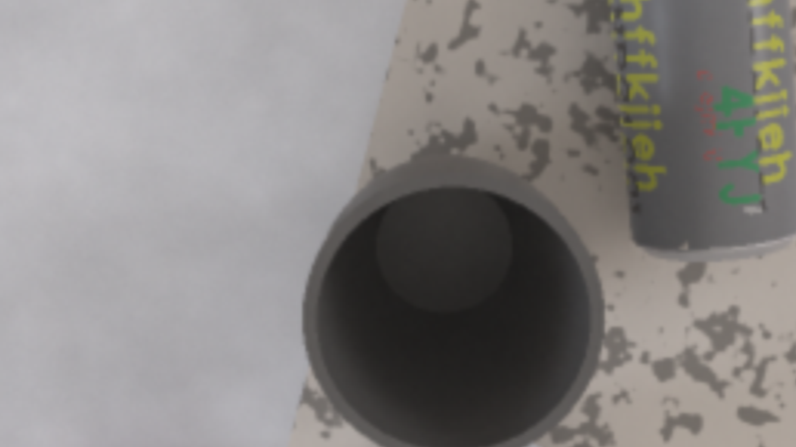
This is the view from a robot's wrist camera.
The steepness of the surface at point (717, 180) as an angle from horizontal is 10 degrees.
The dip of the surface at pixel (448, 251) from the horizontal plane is 0 degrees.
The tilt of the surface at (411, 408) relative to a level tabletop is 88 degrees.
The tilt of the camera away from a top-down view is 11 degrees.
